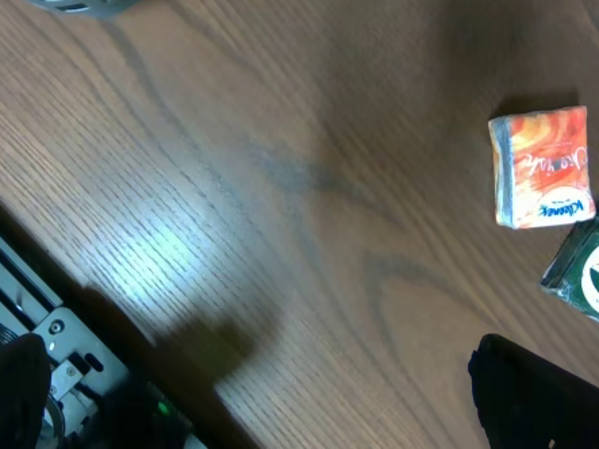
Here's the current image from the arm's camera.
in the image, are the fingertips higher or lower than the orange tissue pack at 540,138 lower
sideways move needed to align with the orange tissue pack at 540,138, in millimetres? 177 mm right
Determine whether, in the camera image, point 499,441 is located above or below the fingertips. below
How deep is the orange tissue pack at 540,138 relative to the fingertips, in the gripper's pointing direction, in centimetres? 19.2 cm
